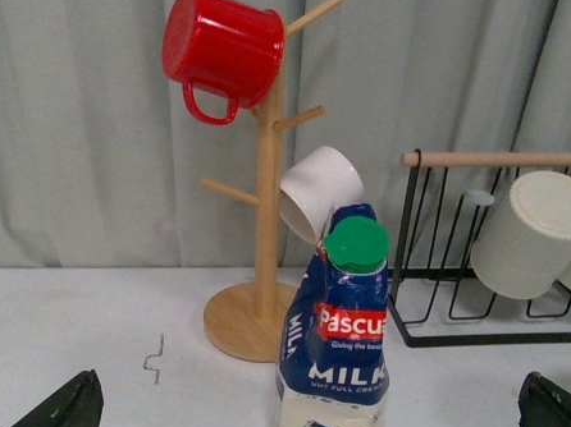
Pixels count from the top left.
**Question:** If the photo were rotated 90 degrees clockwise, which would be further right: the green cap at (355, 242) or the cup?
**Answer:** the cup

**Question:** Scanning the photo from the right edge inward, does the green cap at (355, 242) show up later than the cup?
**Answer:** no

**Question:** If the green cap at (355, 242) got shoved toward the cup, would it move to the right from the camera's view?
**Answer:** no

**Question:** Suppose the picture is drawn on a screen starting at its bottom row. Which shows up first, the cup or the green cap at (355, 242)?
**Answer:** the green cap

